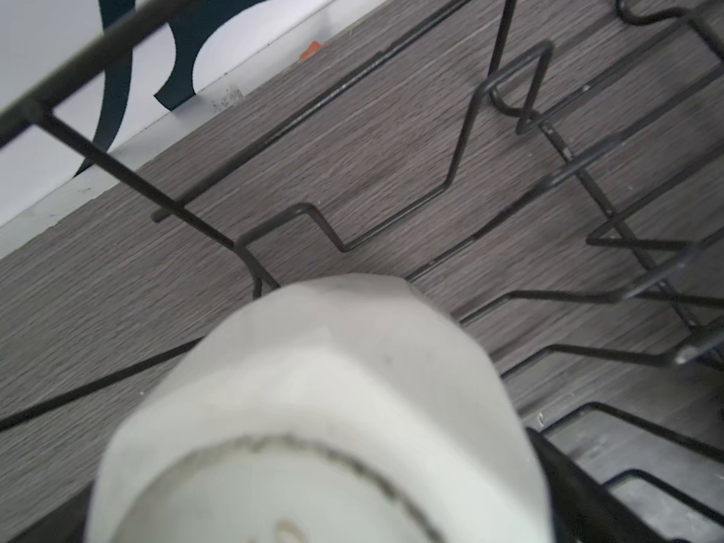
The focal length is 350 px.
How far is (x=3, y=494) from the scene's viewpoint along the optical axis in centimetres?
18.4

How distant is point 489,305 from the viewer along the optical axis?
172 mm

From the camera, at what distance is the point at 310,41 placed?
203 mm

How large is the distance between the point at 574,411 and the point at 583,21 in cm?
17.9

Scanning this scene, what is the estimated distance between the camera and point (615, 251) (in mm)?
172

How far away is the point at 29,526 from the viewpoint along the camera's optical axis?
182mm

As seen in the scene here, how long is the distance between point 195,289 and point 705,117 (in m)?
0.265

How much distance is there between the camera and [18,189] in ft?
0.663

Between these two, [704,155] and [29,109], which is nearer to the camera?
[29,109]

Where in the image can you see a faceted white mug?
(313, 413)

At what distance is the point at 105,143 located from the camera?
0.207 metres

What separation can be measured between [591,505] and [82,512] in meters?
0.094

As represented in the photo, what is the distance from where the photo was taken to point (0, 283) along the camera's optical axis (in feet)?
0.631

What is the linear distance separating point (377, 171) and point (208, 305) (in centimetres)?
11.2

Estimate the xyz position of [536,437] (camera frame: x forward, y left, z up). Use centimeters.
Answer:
(8.4, -3.9, -3.5)

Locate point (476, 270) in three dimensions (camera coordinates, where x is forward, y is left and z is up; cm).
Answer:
(17.4, -5.5, 0.1)

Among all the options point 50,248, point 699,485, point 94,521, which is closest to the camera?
point 94,521
